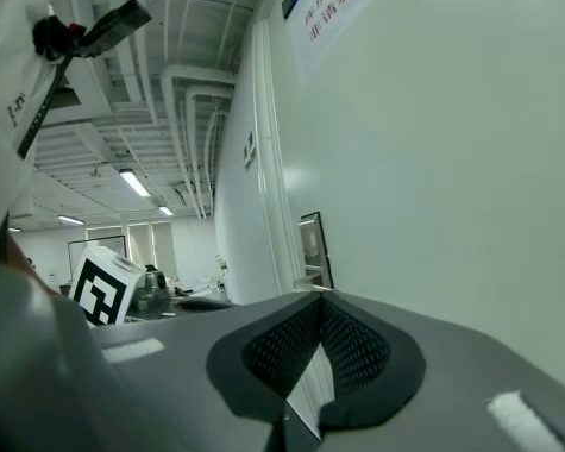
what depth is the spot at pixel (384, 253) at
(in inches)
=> ~7.8 in
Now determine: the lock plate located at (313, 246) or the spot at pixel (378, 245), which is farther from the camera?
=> the lock plate located at (313, 246)
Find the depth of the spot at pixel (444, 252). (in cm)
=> ~12.8 cm
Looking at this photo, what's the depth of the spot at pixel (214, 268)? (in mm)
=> ~4361 mm
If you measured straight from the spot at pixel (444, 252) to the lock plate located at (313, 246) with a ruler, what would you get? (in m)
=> ~0.228 m
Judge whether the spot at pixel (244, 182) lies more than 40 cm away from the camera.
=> yes
